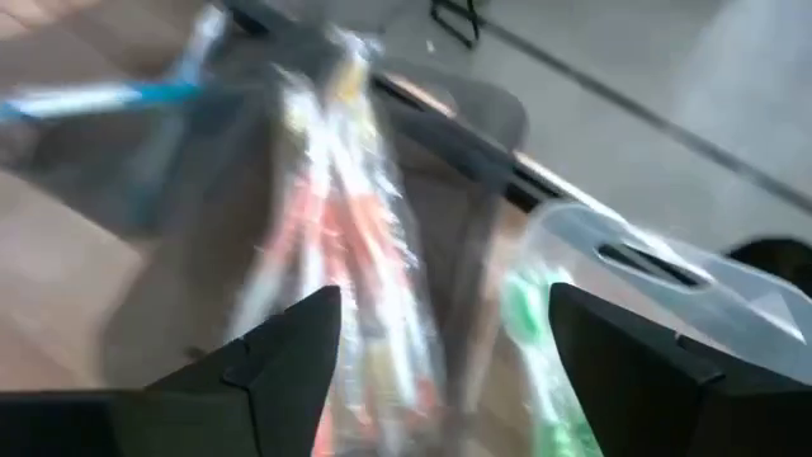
Prompt: Would nudging the green brush @ 562,433 a little to the left in the camera's view make the gap between the green brush @ 562,433 and the gripper larger or smaller?
Response: smaller

Prompt: Answer false or true: in the wrist camera view, the gripper is to the left of the wrapper @ 339,241.
Response: false

Prompt: Which way would a fan aimed from the green brush @ 562,433 at the wrapper @ 339,241 push the air, left or right as seen by the camera?
Response: left

